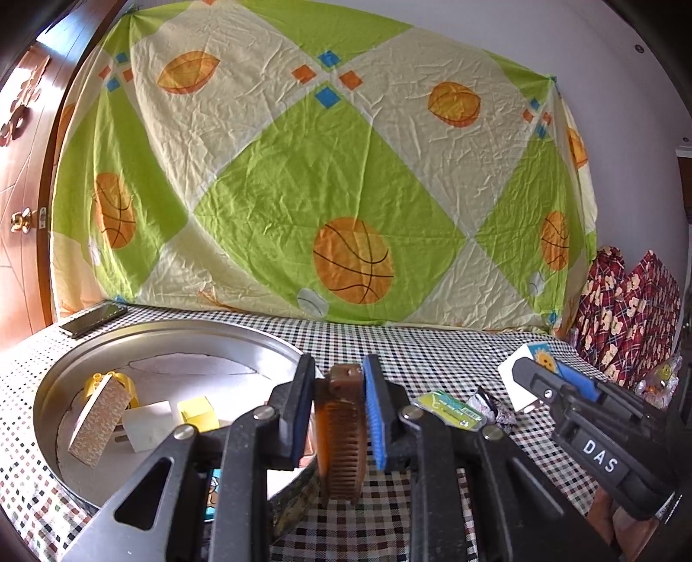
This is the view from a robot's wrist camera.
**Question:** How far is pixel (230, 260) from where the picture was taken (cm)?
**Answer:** 46.5

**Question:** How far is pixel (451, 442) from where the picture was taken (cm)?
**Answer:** 6.2

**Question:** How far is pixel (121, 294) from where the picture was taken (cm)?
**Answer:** 42.6

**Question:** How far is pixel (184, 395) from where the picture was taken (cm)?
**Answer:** 23.8

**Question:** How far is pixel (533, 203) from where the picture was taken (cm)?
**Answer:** 48.7

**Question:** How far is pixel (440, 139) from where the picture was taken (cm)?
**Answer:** 43.2

